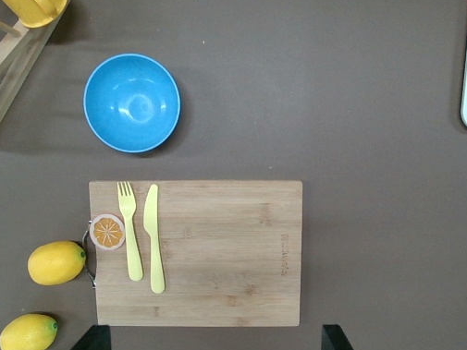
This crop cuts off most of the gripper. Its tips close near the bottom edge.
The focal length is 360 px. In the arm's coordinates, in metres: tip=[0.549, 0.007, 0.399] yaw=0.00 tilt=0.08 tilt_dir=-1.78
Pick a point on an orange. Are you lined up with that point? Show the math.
Orange: at (105, 231)
Going straight down, the gripper lands at: (237, 196)
Error right in the picture ≈ -0.205 m
Error up in the picture ≈ -0.051 m
Picture right, in the arm's axes = (cos(yaw), sin(yaw)) = (cos(0.00), sin(0.00)) = (1.000, 0.000)
Picture up, in the arm's axes = (-sin(yaw), cos(yaw)) = (0.000, 1.000)
Move = error right * picture right + error up * picture up = -0.205 * (1.000, 0.000) + (-0.051) * (0.000, 1.000) = (-0.205, -0.051) m
New position = tip + move = (0.549, 0.007) + (-0.205, -0.051) = (0.344, -0.044) m
Distance to move = sqrt((-0.205)^2 + (-0.051)^2) = 0.211 m
Lined up (within 0.02 m)? 0.211 >= 0.02, so no
